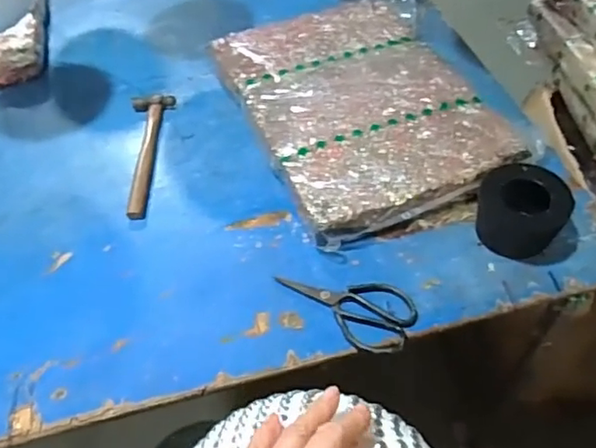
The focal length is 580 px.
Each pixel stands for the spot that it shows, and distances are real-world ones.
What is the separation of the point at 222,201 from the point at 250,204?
4.6 centimetres

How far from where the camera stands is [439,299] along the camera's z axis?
75.7cm

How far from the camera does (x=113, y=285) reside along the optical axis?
80.0 centimetres

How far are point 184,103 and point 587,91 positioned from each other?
69.5 cm

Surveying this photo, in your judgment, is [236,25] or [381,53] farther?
[236,25]

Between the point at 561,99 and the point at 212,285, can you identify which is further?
the point at 561,99

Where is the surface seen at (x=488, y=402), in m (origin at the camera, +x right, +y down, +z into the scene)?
(0.431, 0.405, 1.321)

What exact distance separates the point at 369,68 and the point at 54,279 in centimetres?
61.4

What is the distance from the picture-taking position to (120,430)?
51.59 inches

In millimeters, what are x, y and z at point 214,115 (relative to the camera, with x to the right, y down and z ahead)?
(-148, -192, 1029)

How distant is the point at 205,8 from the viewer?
4.269 feet

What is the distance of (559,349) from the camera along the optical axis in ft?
3.900

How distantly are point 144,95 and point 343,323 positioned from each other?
59.1cm

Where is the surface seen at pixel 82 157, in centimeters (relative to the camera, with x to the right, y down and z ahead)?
(-36.3, -11.2, 97.3)

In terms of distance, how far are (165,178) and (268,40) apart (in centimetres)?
35.7

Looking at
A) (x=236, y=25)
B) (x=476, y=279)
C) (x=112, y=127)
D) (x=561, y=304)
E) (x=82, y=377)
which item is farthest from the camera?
(x=236, y=25)

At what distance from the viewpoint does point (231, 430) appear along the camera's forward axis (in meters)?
0.352

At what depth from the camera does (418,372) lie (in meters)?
1.231

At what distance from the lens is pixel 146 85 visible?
1.101 metres

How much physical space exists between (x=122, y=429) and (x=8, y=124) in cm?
71.2

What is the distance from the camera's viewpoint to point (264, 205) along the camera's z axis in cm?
88.9

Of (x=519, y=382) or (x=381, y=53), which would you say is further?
(x=519, y=382)

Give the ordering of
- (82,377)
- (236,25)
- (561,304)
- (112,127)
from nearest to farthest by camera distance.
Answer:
(82,377)
(561,304)
(112,127)
(236,25)
